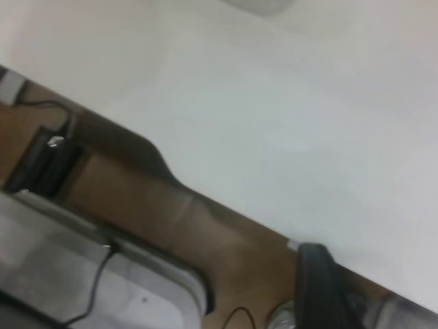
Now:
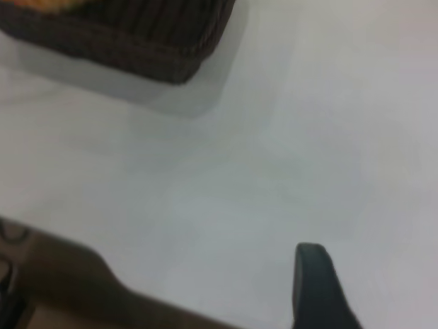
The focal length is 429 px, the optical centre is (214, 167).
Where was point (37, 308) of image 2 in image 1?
[93, 157]
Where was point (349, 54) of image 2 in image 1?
out of view
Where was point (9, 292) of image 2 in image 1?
[68, 138]
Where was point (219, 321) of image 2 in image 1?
[262, 226]
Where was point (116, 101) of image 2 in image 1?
out of view
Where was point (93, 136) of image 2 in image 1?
[157, 21]
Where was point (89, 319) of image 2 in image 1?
[139, 173]
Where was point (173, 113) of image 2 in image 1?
[245, 3]
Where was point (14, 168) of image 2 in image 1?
[78, 48]
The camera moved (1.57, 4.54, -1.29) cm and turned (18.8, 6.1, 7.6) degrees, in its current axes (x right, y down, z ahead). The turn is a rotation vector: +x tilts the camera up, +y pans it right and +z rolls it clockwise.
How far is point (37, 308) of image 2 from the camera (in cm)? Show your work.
Same point in image 1: (93, 157)
Lens distortion: small
Corrected for the turn = (93, 157) rotated by (-18.8, -6.1, -7.6) degrees = (43, 326)
Disparity in y = 326 - 308 = 18 px
Pixels from centre = 326 - 167 = 159 px
Depth = (focal length × move down - pixels from centre × move ahead) / disparity = (429 × 4.54 - 159 × (-1.29)) / 18 = (1947.66 - (-205.11)) / 18 = 2152.77 / 18 = 119.6 cm
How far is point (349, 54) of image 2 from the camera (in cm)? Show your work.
Same point in image 1: out of view, so can't triangulate
Depth by eye ≈ 52.6 cm
